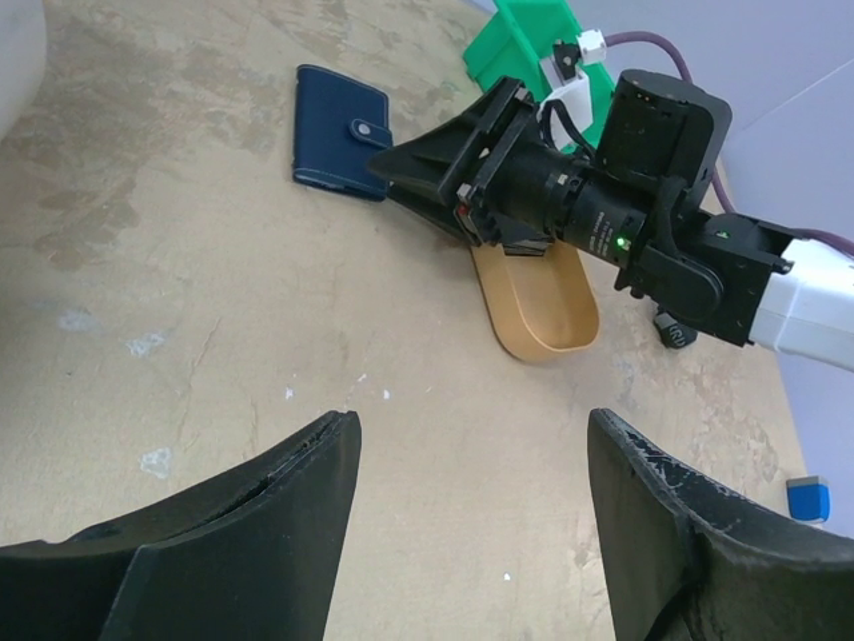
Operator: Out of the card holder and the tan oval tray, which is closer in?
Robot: The card holder.
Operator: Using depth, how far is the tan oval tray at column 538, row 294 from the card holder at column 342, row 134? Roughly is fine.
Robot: 224 mm.
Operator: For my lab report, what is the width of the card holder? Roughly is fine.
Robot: 79 mm.
